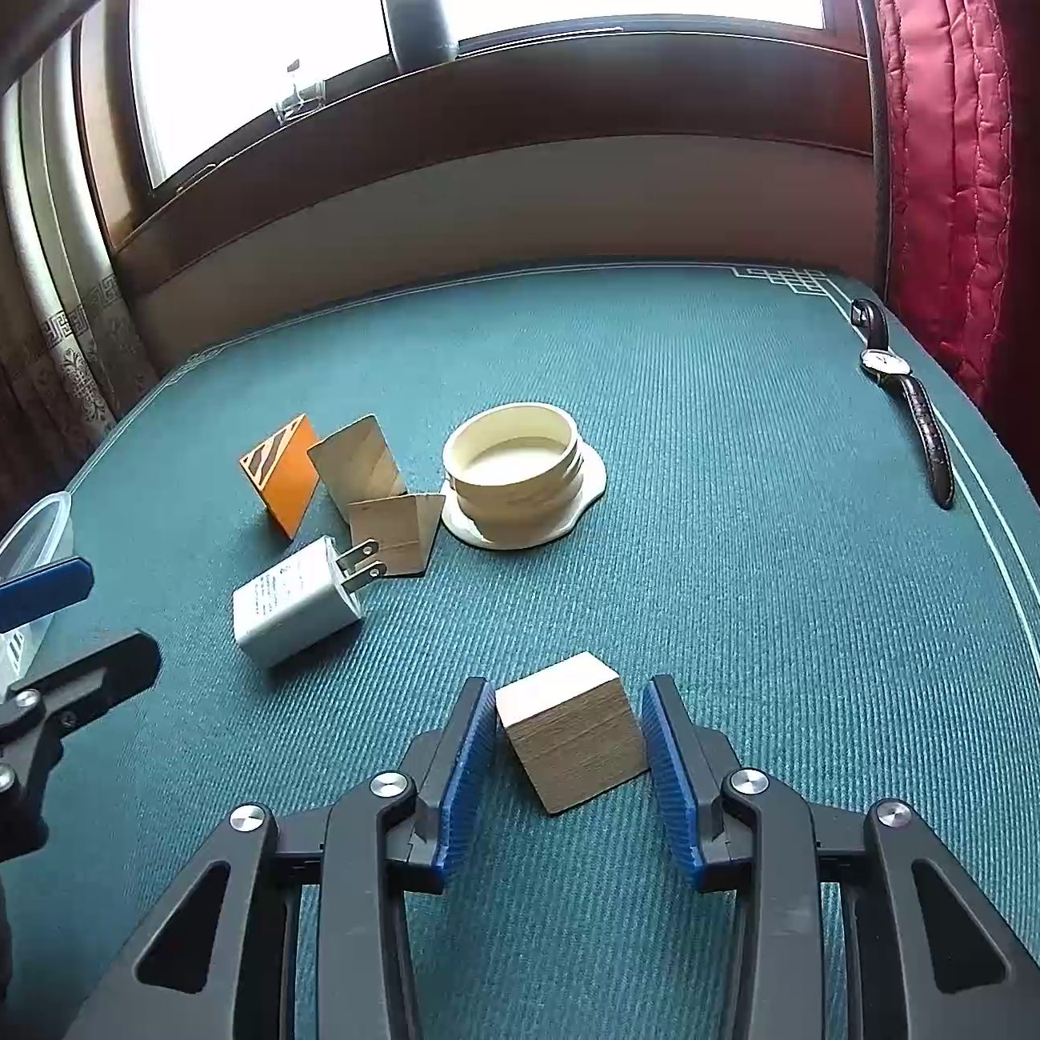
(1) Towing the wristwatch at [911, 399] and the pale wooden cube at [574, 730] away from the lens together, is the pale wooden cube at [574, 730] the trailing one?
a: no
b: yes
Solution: b
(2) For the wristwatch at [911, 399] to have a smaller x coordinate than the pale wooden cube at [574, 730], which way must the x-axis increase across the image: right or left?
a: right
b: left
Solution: b
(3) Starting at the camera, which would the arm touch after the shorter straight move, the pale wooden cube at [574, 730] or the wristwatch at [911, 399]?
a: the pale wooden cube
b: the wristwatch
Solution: a
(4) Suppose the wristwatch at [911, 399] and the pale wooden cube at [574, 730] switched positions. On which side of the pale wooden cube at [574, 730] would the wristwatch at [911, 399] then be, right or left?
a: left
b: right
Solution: a
